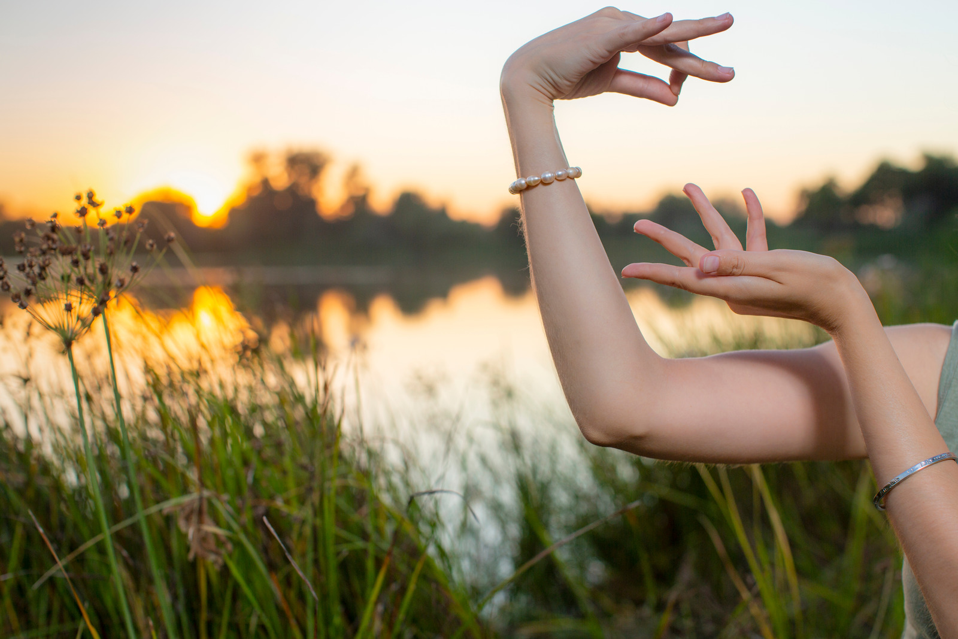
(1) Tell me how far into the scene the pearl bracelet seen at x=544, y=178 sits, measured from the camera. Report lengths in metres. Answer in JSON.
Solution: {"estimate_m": 0.523}
